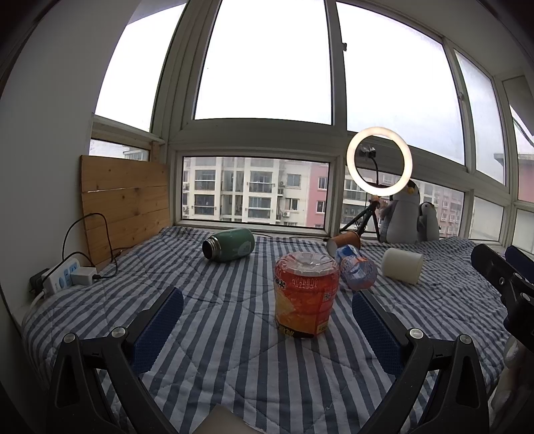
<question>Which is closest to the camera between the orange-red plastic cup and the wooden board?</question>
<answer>The orange-red plastic cup.</answer>
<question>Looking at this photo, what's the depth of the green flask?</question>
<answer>48.2 cm.</answer>
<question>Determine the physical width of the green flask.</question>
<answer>7.6 cm.</answer>
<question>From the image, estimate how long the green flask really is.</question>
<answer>13.7 cm.</answer>
